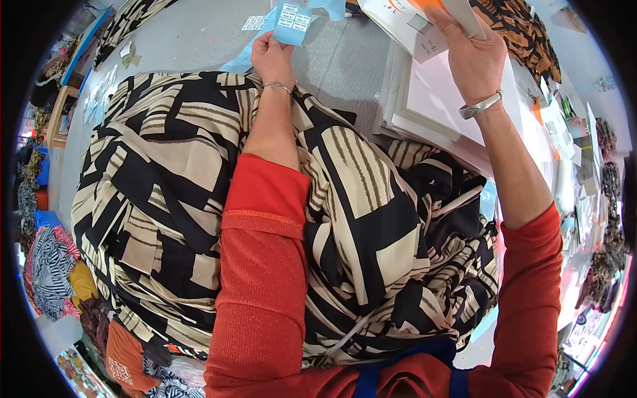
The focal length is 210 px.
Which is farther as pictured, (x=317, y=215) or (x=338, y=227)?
(x=317, y=215)

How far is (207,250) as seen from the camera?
19.5 cm

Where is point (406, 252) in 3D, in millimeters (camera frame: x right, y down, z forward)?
(84, 52, 195)

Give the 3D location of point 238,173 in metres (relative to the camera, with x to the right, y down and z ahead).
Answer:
(-0.101, -0.034, 0.219)

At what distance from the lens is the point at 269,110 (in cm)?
24.4

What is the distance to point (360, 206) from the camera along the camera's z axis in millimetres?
217

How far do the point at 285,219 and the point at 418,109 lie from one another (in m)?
0.200

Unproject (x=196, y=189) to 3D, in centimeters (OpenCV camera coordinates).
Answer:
(-14.3, -1.4, 19.4)

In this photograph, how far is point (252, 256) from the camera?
18.2 centimetres

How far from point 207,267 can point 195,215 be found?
61mm

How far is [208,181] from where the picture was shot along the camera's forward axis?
0.206 meters

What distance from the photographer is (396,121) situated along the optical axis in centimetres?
23.3

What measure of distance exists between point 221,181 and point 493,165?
32.5cm

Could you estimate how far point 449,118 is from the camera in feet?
0.688

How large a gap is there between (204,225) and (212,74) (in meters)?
0.247

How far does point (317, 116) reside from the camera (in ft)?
0.909

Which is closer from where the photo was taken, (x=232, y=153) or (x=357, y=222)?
(x=357, y=222)

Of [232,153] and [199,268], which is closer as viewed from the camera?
[199,268]

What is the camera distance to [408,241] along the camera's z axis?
0.653 feet

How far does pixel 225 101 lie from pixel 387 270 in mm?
297

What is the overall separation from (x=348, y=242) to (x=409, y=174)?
0.151 metres
